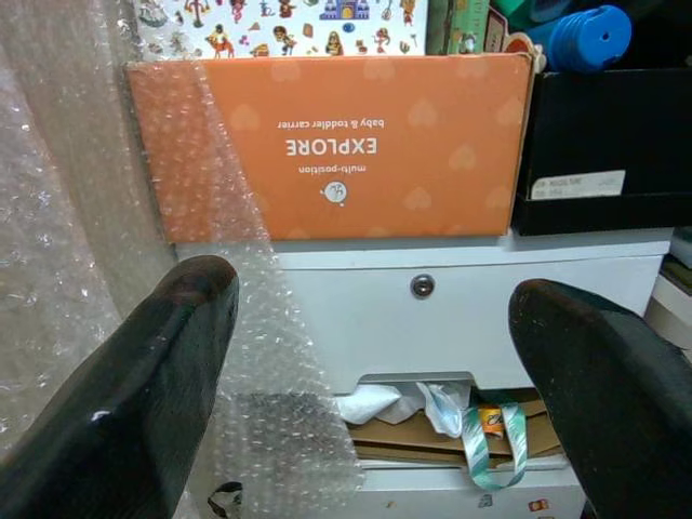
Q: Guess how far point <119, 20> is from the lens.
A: approx. 0.285 m
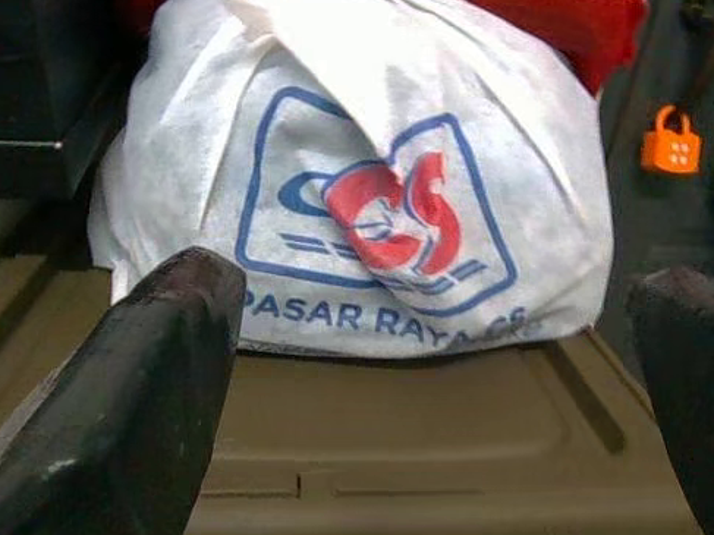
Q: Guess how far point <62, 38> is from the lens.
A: approx. 0.306 m
